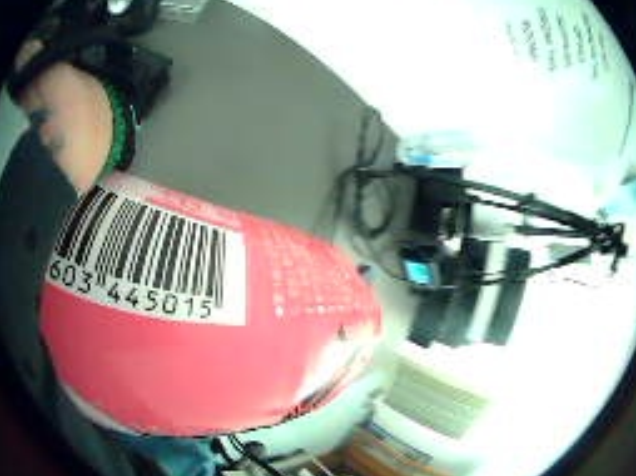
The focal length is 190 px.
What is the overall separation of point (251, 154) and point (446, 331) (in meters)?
1.129

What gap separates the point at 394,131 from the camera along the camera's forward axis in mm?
447

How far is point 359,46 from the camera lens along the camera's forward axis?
22.5cm

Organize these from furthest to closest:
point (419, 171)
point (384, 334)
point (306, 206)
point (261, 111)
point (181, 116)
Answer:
point (384, 334), point (419, 171), point (306, 206), point (261, 111), point (181, 116)

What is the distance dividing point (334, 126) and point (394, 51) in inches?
7.29

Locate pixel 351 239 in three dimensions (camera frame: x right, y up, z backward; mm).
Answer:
(74, -4, -414)

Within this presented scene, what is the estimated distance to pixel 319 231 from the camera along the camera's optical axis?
35.2 cm

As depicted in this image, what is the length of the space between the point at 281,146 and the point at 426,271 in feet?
1.692

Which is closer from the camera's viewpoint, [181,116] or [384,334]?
[181,116]

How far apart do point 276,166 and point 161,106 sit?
186 millimetres

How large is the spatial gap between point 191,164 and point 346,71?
1.134 ft

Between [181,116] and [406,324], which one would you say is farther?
[406,324]

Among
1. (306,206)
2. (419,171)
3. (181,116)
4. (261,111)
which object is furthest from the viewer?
(419,171)

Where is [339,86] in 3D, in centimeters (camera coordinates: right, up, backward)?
(4.4, 30.6, -30.8)

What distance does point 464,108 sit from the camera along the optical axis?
0.282m

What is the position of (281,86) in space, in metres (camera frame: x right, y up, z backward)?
(-0.060, 0.242, -0.242)

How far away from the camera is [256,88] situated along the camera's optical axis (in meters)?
0.220

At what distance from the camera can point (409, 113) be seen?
369 millimetres

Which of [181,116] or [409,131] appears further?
[409,131]

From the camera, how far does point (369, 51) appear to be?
230 mm

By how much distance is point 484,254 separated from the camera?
657 millimetres

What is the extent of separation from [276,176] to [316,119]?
13.4 centimetres

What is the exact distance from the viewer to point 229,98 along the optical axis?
20.2cm
